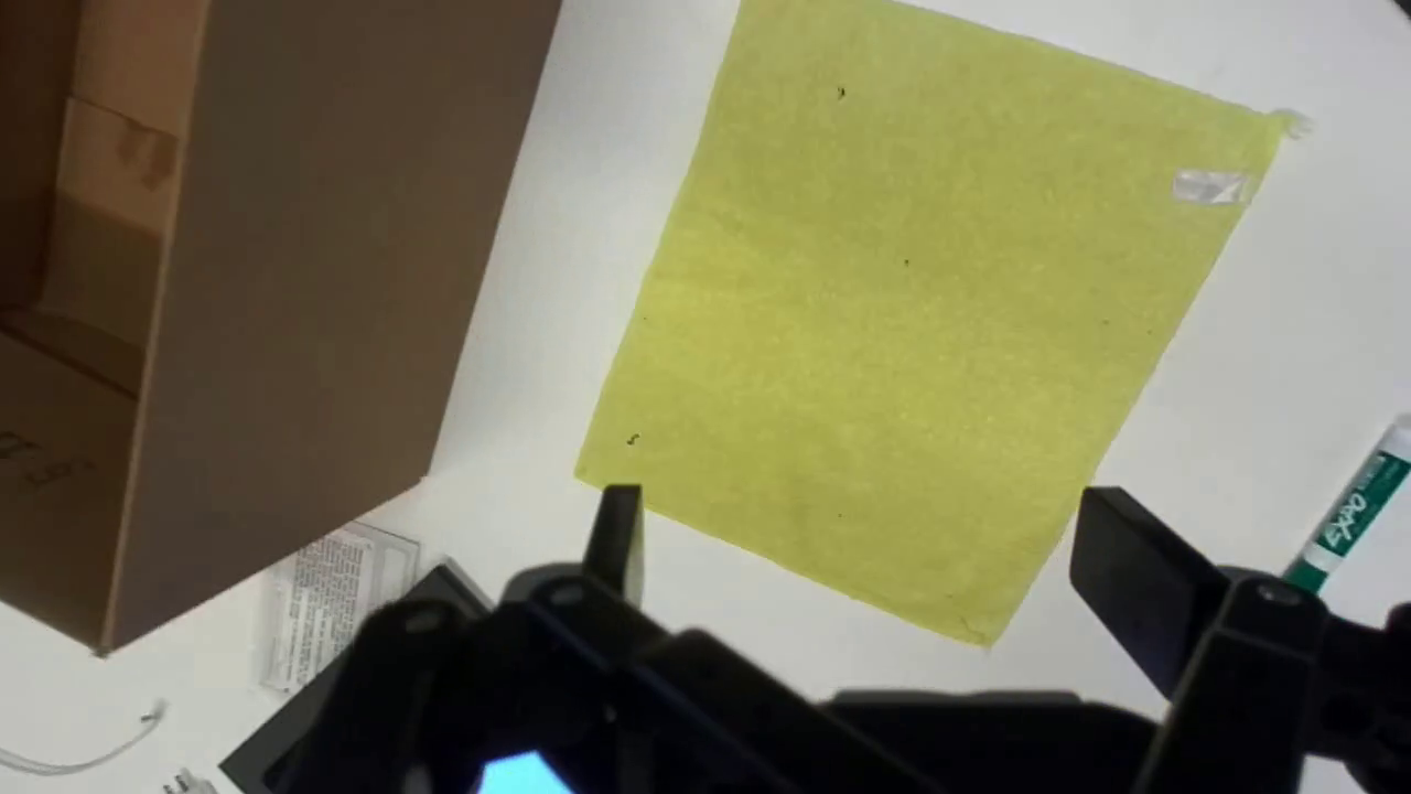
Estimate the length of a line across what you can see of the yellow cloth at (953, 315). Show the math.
Real span ≈ 31.4 cm
Edge pixels: (670, 214), (1144, 384)
Span in the image = √((1144 − 670)² + (384 − 214)²) = 504 px
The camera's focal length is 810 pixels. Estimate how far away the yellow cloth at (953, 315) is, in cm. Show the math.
Depth = focal length × real span / span in the image = 810 × 31.4 / 504 = 50.5 cm
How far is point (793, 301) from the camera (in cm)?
52.8
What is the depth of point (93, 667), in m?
0.759
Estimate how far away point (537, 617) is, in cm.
11.0
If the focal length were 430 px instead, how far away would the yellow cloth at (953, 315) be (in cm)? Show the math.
Depth = focal length × real span / span in the image = 430 × 31.4 / 504 = 26.8 cm
